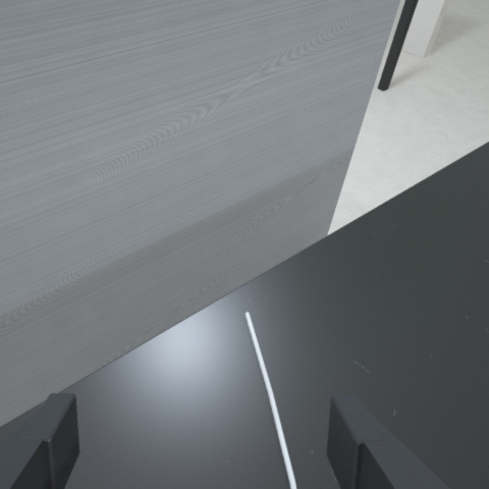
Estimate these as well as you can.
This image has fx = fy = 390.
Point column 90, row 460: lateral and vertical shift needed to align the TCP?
3.2 inches left, 5.8 inches down

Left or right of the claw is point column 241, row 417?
Right

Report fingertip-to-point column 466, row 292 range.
Around 15.1 inches

